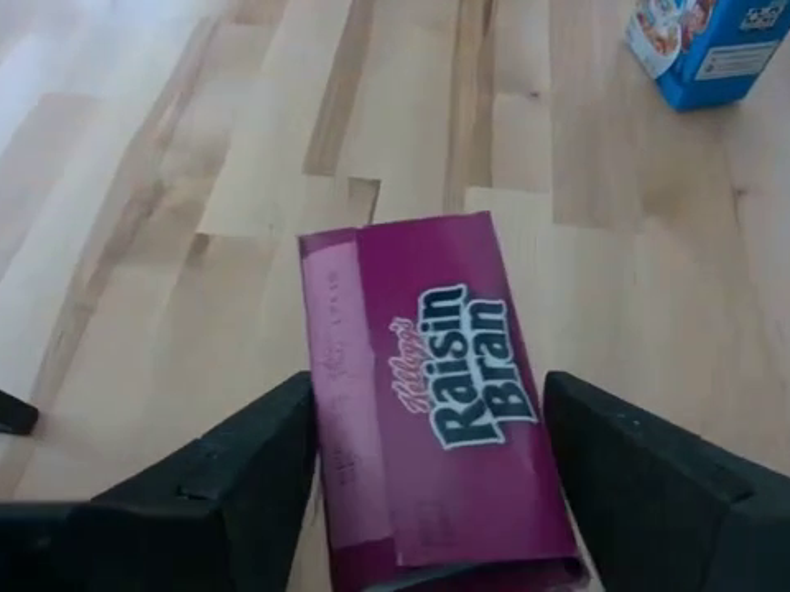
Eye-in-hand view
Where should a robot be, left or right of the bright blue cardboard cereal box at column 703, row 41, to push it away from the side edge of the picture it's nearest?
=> Right.
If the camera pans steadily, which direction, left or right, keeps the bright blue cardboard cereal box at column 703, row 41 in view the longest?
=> Right.
